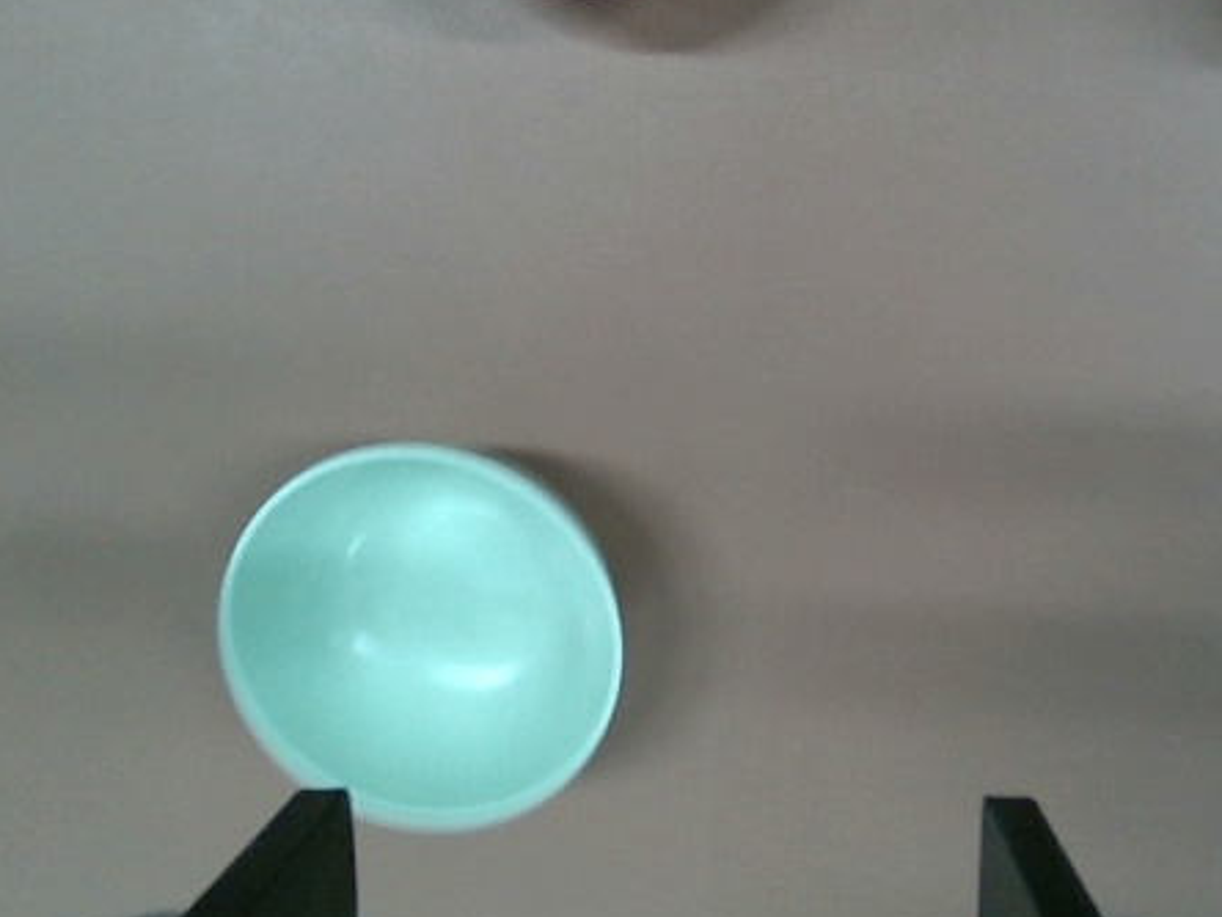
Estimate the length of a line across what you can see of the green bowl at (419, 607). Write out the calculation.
True span ≈ 13.7 cm
Edge pixels: (221, 637), (620, 637)
Span in pixels = 620 - 221 = 399 px
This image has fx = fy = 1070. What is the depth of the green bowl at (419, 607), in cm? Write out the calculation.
Distance from the camera = focal length * true span / span in pixels = 1070 * 13.7 / 399 = 36.7 cm
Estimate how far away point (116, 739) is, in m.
0.425
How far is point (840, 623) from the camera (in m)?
0.401
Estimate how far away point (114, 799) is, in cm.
43.1
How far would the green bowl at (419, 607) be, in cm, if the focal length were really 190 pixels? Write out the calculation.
Distance from the camera = focal length * true span / span in pixels = 190 * 13.7 / 399 = 6.5 cm
